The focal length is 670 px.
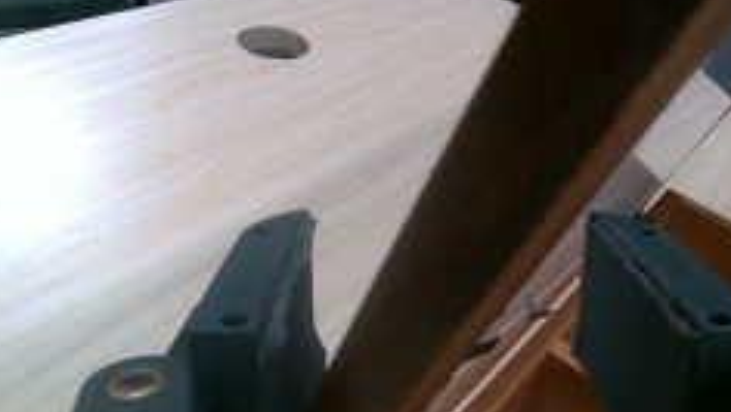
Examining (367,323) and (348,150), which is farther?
(348,150)

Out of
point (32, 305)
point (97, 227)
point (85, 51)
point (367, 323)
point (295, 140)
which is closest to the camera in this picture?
point (367, 323)

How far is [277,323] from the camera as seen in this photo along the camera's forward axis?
0.255 feet

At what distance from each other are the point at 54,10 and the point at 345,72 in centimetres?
69.1

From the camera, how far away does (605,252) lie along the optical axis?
0.089 metres

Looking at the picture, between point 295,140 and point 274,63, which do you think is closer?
point 295,140

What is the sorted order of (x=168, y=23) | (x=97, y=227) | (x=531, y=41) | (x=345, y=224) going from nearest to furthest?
1. (x=531, y=41)
2. (x=97, y=227)
3. (x=345, y=224)
4. (x=168, y=23)

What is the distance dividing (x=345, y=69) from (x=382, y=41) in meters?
0.060

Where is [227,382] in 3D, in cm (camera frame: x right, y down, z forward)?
(-1.5, 1.9, 7.2)

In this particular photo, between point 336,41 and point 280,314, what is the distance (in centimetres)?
43.1

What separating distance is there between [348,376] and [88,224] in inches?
10.15

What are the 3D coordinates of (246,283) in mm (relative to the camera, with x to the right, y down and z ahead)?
(-14, 9, 81)

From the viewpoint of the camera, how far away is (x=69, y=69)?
39.8 cm

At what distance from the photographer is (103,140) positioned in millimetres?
351

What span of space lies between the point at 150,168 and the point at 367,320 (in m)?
0.282

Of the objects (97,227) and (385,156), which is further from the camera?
(385,156)

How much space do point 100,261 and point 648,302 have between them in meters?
0.254

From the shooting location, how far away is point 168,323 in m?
0.266

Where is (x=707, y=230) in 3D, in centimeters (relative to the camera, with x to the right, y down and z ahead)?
(15.2, 1.1, 29.3)

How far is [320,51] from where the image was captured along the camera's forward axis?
1.551ft

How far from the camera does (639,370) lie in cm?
7.8

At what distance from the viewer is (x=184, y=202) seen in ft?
1.061

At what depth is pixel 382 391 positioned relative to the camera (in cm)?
8.0
